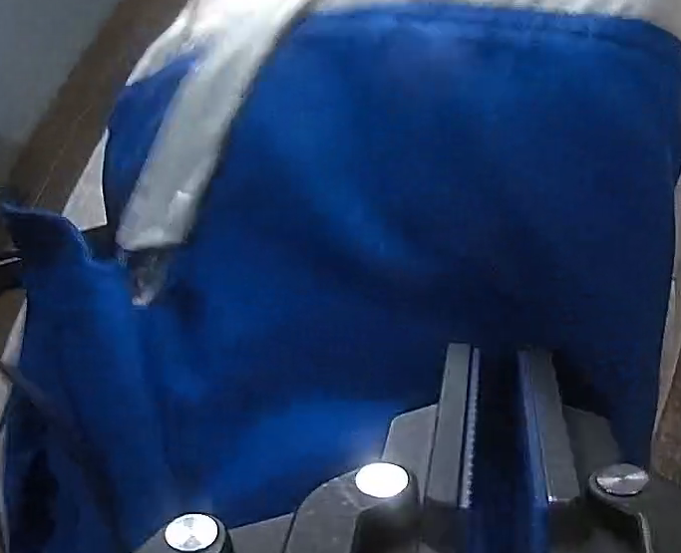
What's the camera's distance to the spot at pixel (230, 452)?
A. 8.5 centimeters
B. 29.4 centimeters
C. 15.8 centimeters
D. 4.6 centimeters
C

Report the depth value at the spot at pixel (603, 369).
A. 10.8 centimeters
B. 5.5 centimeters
A

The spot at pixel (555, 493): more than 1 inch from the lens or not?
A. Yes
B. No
A

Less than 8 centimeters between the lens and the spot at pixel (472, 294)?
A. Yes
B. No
B

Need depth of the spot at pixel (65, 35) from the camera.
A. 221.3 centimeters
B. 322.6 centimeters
A

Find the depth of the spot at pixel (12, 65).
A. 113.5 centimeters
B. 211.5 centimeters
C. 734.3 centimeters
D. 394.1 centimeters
B

